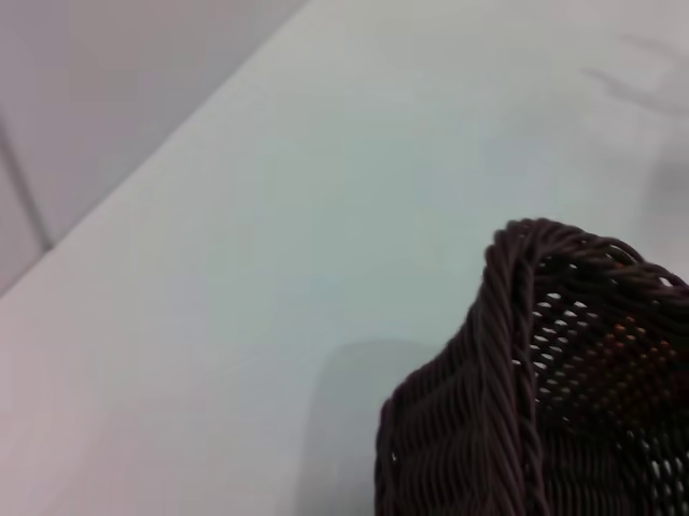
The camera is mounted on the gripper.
[request] How much further from the lens than the spot at pixel (355, 333) is the spot at pixel (276, 67), in inches? Format: JSON
[reply] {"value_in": 5.1}
[request] Find the depth of the table @ (270, 215). Give it in inches. Format: JSON
[reply] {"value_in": 15.3}
[request] The spot at pixel (311, 74) — depth, in inches? Format: JSON
[reply] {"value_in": 18.4}
[request] Checking: how far is the spot at pixel (276, 67) from the table @ (270, 215), in inches? Format: JSON
[reply] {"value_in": 5.5}
